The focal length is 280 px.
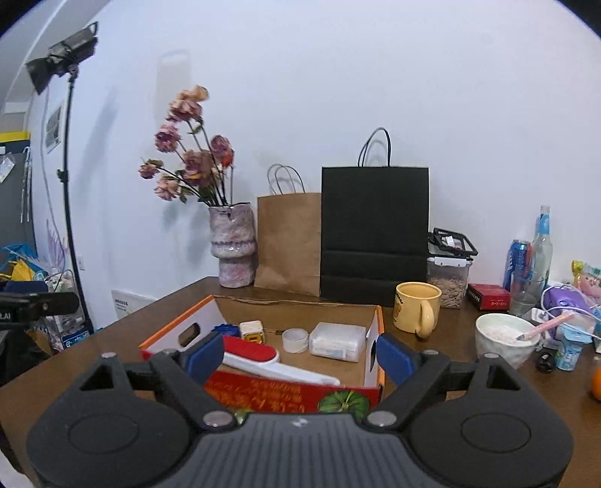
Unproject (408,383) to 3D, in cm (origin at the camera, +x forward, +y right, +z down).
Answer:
(7.1, 3.0, 3.2)

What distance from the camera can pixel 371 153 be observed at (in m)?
0.660

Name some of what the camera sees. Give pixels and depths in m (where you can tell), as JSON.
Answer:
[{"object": "pink spoon", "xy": [548, 325]}, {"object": "brown bag", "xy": [289, 244], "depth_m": 0.736}, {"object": "clear plastic case", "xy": [338, 341]}, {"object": "clear round cup", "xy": [295, 339]}, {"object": "black bag", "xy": [373, 232], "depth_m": 0.609}, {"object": "yellow mug", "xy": [417, 308], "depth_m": 0.483}]

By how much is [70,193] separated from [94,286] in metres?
0.614

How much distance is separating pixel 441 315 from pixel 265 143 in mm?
656

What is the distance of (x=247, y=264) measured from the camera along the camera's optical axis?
79.7 centimetres

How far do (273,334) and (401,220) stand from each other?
1.182ft

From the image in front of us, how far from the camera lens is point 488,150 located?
0.541m

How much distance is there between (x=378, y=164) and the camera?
2.170ft

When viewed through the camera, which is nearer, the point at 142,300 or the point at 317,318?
the point at 317,318

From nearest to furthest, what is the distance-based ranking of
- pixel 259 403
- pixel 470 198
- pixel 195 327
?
pixel 259 403 → pixel 195 327 → pixel 470 198

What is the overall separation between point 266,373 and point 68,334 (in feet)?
5.807

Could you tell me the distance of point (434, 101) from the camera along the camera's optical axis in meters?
0.557

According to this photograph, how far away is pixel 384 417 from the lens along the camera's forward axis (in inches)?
2.24

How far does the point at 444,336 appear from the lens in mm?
478

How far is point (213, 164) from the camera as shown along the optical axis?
25.60 inches

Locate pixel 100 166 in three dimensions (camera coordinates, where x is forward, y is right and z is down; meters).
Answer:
(1.067, -1.020, -0.527)

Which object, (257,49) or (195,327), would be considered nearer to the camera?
(195,327)
